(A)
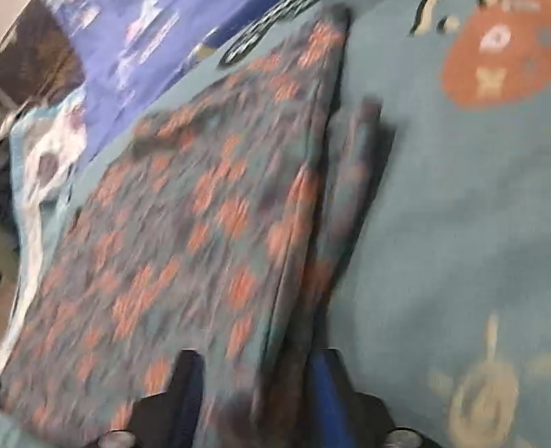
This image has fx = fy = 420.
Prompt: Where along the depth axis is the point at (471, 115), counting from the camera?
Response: 6 in

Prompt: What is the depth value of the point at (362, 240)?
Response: 7 in

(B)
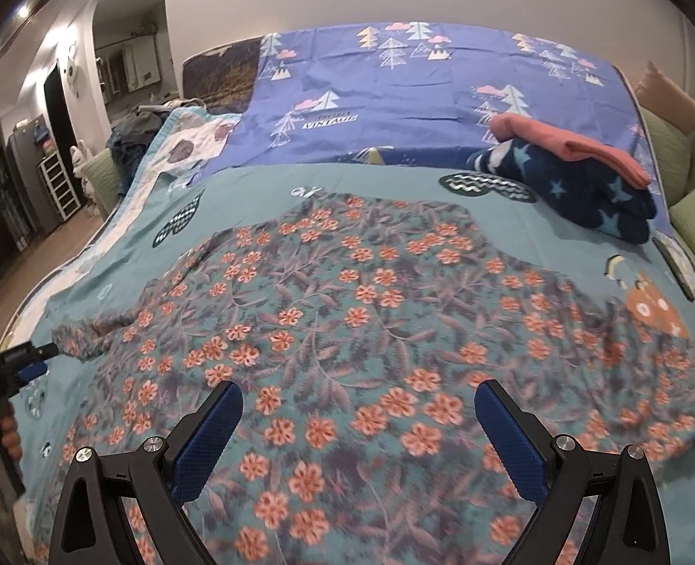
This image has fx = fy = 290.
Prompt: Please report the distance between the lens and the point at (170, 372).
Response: 7 in

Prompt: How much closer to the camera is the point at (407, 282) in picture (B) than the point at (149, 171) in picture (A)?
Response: 4 in

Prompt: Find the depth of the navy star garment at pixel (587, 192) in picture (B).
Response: 10 in

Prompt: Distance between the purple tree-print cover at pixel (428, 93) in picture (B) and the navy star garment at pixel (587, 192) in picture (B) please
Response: 24 in

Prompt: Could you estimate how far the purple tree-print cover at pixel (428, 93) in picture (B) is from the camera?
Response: 27 in

